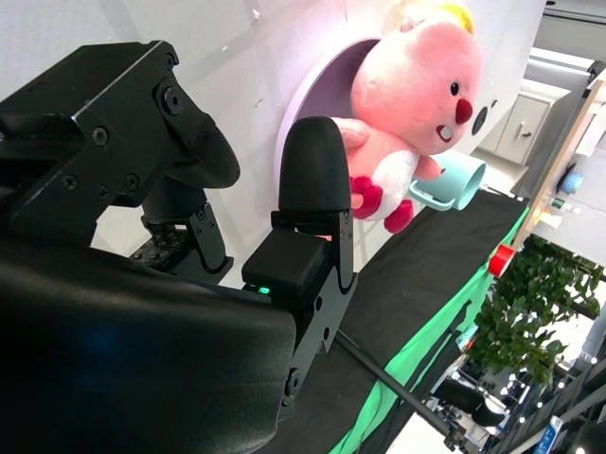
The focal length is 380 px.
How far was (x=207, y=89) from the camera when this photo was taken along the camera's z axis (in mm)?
256

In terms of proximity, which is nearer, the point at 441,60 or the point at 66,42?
the point at 66,42

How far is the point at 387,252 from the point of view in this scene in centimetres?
103.9

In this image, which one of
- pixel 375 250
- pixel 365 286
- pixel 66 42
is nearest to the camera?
pixel 66 42

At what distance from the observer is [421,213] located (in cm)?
111.3

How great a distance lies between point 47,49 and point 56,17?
15 millimetres

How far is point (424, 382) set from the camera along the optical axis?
1168 mm

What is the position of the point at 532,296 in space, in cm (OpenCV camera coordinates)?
(199.5, 58.8, 325.1)

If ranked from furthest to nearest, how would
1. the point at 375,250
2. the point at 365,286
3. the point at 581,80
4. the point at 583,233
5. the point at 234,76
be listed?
1. the point at 583,233
2. the point at 581,80
3. the point at 365,286
4. the point at 375,250
5. the point at 234,76

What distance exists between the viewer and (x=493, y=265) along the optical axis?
3.501ft

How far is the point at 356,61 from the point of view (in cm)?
35.1

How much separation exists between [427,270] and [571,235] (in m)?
1.73

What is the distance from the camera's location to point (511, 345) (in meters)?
3.29

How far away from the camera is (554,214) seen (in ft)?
7.10

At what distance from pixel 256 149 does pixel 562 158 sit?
6.183ft

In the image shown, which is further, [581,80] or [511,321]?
[511,321]

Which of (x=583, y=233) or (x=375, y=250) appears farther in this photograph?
(x=583, y=233)

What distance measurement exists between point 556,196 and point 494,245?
140.2 cm

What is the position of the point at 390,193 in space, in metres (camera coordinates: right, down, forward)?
(0.072, -0.031, 0.318)

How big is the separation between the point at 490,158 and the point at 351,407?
1619mm

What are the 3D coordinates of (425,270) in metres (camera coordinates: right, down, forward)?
(0.323, 0.109, 1.004)

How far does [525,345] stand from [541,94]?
238.6 centimetres

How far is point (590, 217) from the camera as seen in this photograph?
206.7 cm
